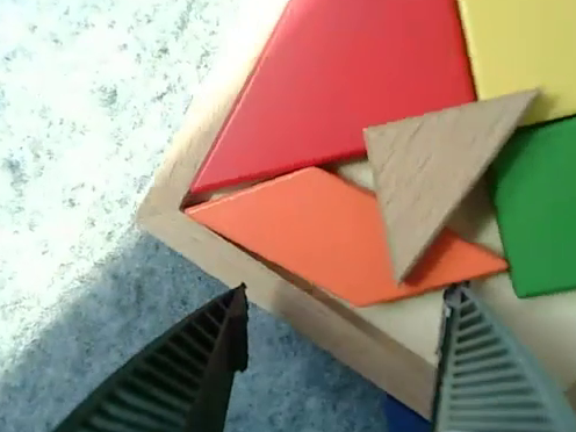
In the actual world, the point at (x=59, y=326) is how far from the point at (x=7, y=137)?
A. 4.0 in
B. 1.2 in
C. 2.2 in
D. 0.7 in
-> C
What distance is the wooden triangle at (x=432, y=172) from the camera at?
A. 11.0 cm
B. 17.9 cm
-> A
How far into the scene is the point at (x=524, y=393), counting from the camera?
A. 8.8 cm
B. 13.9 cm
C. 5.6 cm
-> A
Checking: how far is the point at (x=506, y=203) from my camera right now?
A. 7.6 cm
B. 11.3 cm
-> B
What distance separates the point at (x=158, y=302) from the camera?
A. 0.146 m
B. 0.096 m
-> A
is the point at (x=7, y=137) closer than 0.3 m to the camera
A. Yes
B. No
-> A
